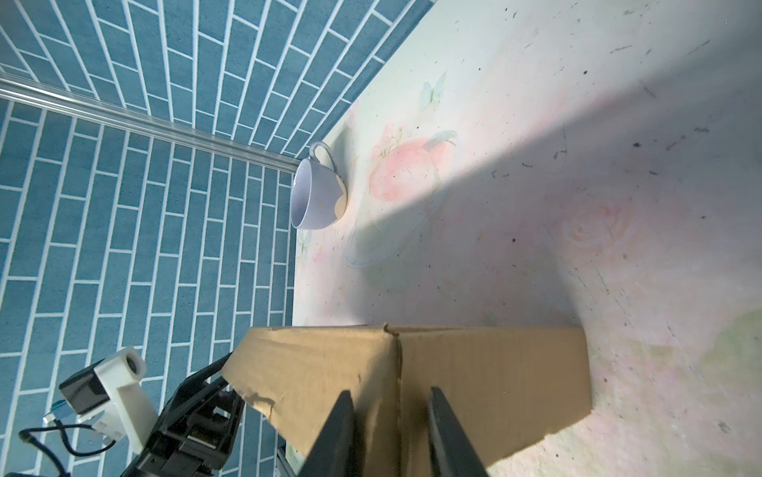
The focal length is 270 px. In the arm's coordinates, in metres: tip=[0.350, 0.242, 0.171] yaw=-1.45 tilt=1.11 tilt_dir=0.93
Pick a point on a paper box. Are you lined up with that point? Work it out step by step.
Paper box: pixel (512, 376)
Spot straight below the gripper: (573, 358)
Offset right in the picture ≈ 0.010 m, ignoring height (the point only appears left of the landing spot because of the viewpoint)
Offset up in the picture ≈ 0.002 m
Picture right, in the arm's axes = (cos(yaw), sin(yaw)) = (cos(-1.45), sin(-1.45)) = (0.121, -0.993)
Picture up, in the arm's axes = (-sin(yaw), cos(yaw)) = (0.993, 0.121)
Move = offset right * picture right + offset up * picture up = 0.010 * (0.121, -0.993) + 0.002 * (0.993, 0.121) = (0.003, -0.010) m
Goal = tip + move = (0.350, 0.242) + (0.003, -0.010) = (0.353, 0.232) m
Length of the move = sqrt(0.003^2 + (-0.010)^2) = 0.010 m
Lined up (within 0.02 m)? 0.010 < 0.02, so yes
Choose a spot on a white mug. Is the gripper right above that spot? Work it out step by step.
White mug: pixel (318, 191)
Spot straight below the gripper: (573, 358)
Offset right in the picture ≈ -0.333 m
Offset up in the picture ≈ 0.207 m
Picture right, in the arm's axes = (cos(yaw), sin(yaw)) = (cos(-1.45), sin(-1.45)) = (0.121, -0.993)
Picture up, in the arm's axes = (-sin(yaw), cos(yaw)) = (0.993, 0.121)
Move = offset right * picture right + offset up * picture up = -0.333 * (0.121, -0.993) + 0.207 * (0.993, 0.121) = (0.165, 0.356) m
Goal = tip + move = (0.350, 0.242) + (0.165, 0.356) = (0.515, 0.598) m
Length of the move = sqrt(0.165^2 + 0.356^2) = 0.392 m
Lined up (within 0.02 m)? 0.392 >= 0.02, so no
